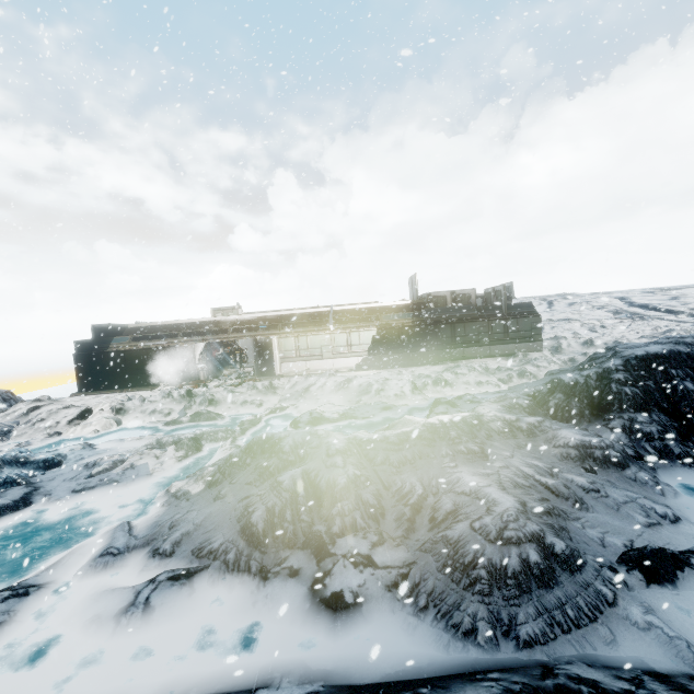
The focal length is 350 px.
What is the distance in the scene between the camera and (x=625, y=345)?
1898 centimetres

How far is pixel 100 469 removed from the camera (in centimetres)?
1158

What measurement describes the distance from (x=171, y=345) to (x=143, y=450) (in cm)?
1301

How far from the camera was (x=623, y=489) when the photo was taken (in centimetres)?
771

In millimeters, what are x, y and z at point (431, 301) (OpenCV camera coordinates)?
(6235, -3315, 25830)

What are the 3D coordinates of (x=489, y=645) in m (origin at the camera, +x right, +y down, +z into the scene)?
(1.88, 3.95, 4.64)

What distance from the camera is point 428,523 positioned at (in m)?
6.73

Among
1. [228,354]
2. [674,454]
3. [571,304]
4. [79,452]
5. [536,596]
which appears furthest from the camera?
[571,304]

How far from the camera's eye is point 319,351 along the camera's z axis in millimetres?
24181

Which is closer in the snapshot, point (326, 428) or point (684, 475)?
point (684, 475)

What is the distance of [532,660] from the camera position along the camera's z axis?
4.41 meters

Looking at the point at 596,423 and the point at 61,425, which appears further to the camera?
the point at 61,425

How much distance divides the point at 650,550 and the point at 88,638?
29.6ft

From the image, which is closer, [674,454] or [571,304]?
[674,454]

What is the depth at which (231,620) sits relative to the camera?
18.3 ft

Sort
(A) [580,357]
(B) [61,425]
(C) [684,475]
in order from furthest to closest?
(A) [580,357] → (B) [61,425] → (C) [684,475]

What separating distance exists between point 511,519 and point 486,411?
19.1 feet

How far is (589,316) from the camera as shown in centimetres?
3612

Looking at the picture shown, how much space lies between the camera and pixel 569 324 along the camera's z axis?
32919 mm

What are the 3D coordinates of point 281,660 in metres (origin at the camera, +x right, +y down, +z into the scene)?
(-0.90, 4.33, 4.84)

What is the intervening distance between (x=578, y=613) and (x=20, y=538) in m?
12.1

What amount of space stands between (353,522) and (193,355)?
66.8 feet

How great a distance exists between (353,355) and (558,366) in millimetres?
12637
